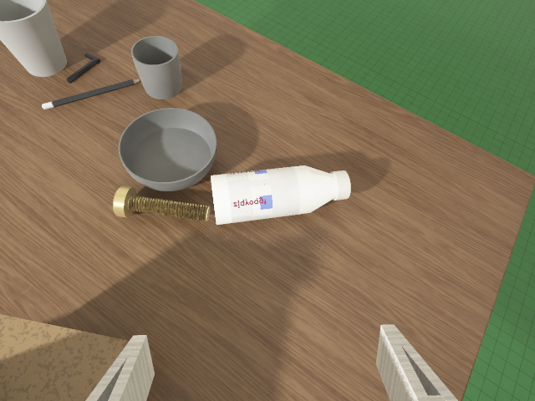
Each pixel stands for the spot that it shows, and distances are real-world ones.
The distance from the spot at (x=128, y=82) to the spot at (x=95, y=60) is 6.2cm.
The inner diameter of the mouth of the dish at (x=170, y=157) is 9.6cm.
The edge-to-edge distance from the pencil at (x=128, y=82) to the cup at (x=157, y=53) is 0.5cm.
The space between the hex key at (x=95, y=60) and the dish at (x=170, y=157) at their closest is 13.1cm.
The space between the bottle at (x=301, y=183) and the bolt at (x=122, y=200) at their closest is 0.4cm.
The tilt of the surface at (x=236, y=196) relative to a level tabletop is 28 deg.
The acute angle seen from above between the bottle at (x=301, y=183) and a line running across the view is 10 deg.
